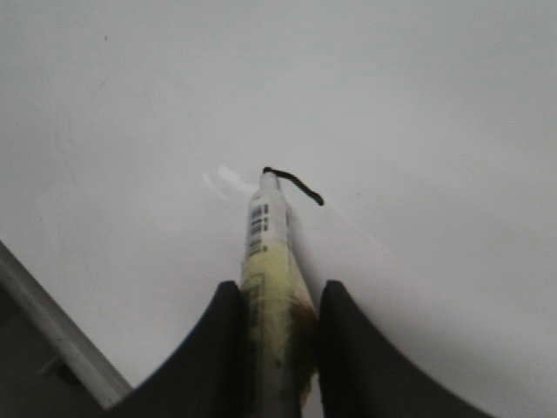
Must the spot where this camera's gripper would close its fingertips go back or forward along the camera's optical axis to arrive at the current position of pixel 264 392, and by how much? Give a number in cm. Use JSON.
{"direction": "back", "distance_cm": 2.3}

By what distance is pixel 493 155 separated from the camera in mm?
132

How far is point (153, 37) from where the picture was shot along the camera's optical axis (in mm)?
205

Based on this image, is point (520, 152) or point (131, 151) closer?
point (520, 152)

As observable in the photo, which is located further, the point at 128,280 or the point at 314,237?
the point at 128,280

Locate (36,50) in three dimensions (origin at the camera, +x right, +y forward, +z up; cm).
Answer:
(-14.4, 25.3, 8.8)

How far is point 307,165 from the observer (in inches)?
6.42

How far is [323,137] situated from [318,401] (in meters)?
0.097

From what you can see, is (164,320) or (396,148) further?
(164,320)

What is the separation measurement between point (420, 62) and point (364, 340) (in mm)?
99

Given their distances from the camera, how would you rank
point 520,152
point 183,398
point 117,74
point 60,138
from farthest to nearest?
point 60,138 > point 117,74 > point 520,152 > point 183,398

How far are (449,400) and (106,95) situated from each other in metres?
0.211

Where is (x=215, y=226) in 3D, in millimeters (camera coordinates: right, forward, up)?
(-29, 184, -12)

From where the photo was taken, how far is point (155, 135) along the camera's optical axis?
202 millimetres

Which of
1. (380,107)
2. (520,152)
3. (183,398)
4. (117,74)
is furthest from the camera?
(117,74)

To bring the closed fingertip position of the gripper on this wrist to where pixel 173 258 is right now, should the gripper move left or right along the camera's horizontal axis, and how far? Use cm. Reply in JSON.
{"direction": "left", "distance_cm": 5.0}

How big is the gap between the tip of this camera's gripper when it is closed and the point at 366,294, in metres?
0.045

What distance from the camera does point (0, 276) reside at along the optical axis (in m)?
0.260

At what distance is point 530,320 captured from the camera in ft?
0.414

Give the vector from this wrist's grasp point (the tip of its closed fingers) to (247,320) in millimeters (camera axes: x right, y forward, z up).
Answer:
(-9, -12, 2)

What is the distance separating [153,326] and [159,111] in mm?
101

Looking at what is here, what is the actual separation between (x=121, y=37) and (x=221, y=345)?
186mm

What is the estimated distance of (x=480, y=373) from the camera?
133mm

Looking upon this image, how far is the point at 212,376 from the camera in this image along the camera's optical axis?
7.2 centimetres

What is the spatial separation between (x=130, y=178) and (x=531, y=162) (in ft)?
0.558

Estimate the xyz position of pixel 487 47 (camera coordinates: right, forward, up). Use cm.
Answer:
(6.4, 13.3, 4.7)

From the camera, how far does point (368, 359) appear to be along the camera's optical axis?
0.077 meters
